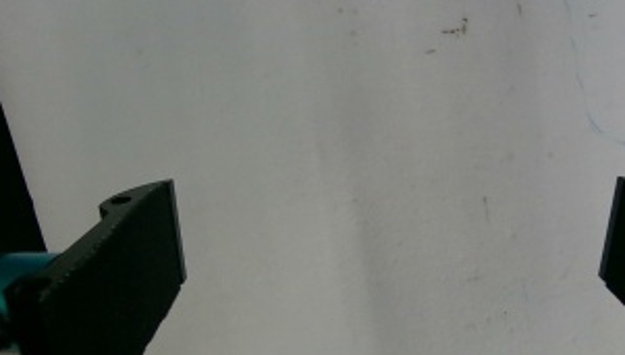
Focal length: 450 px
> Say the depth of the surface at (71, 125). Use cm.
24.6 cm
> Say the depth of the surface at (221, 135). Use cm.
24.3 cm
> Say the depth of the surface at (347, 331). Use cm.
25.4 cm
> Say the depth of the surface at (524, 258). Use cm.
24.5 cm
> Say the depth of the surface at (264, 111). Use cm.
24.0 cm
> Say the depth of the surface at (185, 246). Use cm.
25.2 cm
